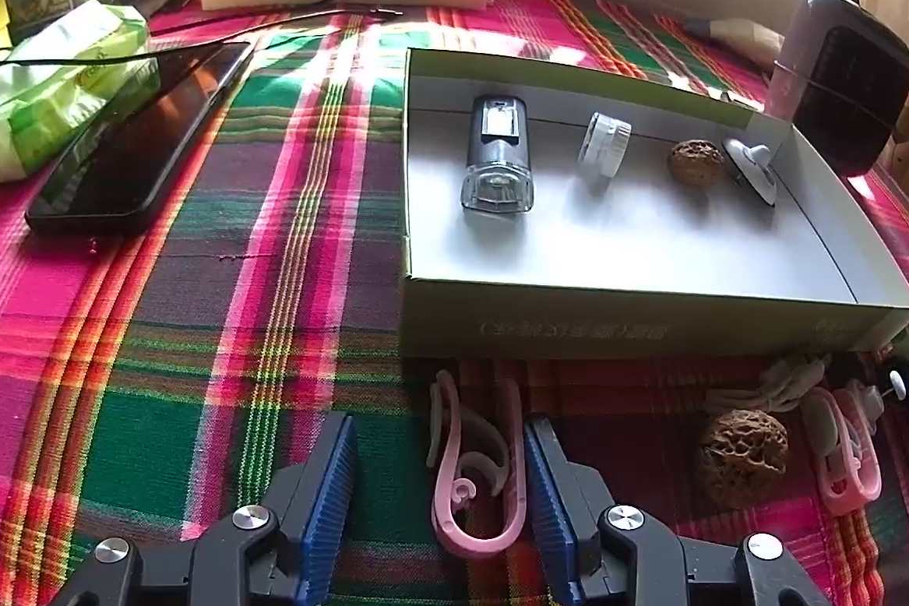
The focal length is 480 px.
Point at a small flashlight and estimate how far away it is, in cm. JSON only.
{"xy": [495, 183], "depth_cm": 17.3}
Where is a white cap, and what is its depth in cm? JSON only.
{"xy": [603, 148], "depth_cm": 19.2}
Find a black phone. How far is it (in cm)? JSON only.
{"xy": [110, 183], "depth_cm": 16.8}
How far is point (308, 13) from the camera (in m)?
0.324
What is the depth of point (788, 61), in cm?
23.5
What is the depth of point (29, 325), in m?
0.133
